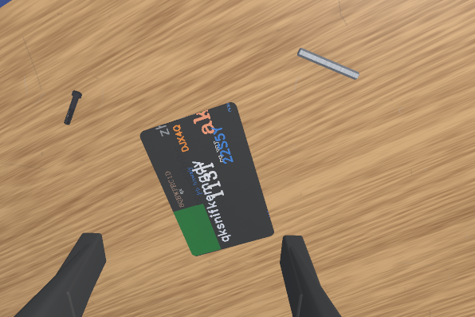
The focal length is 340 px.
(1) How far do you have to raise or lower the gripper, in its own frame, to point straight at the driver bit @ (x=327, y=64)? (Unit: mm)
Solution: Up 71mm
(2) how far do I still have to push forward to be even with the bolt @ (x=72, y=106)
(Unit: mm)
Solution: 49mm
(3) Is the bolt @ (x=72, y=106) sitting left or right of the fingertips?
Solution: Left
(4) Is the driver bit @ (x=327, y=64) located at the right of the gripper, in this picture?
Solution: Yes
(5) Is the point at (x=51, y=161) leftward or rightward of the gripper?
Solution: Left
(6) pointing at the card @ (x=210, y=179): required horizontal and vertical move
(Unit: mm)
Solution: Right 6mm / up 10mm
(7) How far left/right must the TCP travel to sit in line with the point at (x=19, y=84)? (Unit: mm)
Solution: Left 88mm
